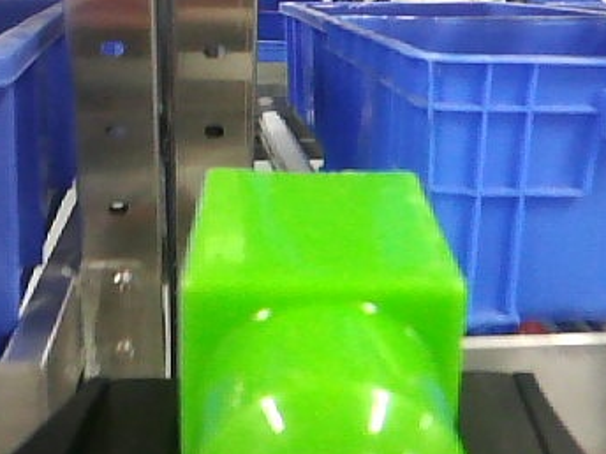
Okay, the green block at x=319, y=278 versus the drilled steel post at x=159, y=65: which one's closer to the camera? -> the green block
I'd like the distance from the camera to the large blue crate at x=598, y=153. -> ~49.8 cm
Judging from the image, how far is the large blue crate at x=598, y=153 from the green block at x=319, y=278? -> ~44.5 cm
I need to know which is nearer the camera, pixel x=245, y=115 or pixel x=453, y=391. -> pixel x=453, y=391
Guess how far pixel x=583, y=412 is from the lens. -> ~53.5 cm
